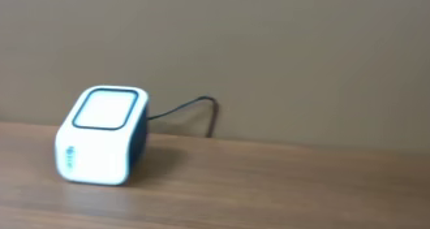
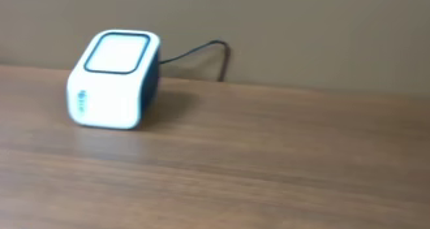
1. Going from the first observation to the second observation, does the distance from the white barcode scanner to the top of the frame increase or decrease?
Decrease.
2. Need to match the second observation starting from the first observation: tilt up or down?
Down.
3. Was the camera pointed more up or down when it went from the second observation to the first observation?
Up.
